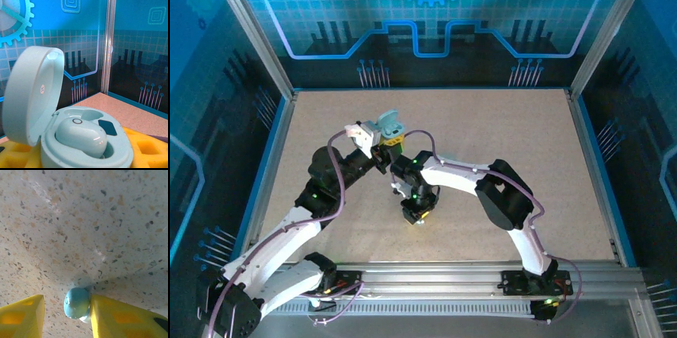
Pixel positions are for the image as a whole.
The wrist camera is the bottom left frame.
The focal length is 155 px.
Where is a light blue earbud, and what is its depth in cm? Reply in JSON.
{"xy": [76, 302], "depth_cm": 8.8}
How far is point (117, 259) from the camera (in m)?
0.081
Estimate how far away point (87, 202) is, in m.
0.071
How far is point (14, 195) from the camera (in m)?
0.080
